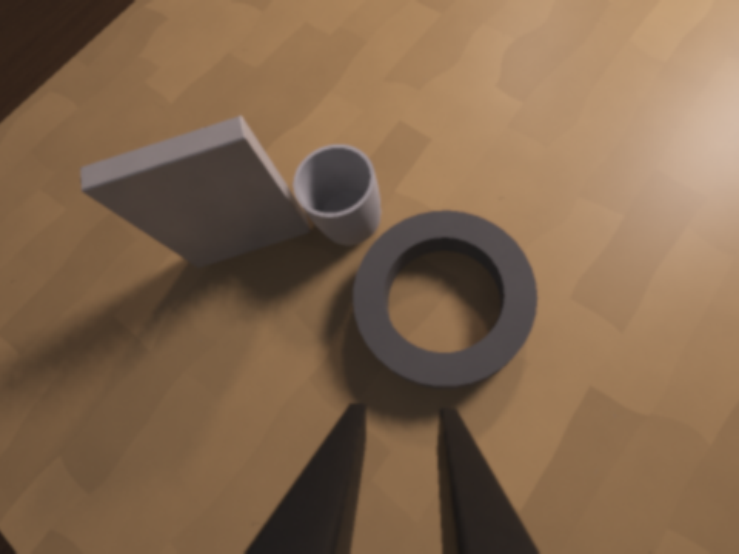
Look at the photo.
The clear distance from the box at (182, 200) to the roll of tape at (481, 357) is 0.055 m.
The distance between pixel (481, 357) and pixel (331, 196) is 0.162 m.
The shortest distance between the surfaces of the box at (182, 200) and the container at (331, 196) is 0.006 m.
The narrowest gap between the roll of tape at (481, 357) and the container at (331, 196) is 0.012 m.
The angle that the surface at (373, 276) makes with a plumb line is 90°.
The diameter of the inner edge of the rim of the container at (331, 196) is 0.048 m.
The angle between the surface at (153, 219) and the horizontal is 90°.
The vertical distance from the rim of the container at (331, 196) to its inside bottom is 0.049 m.
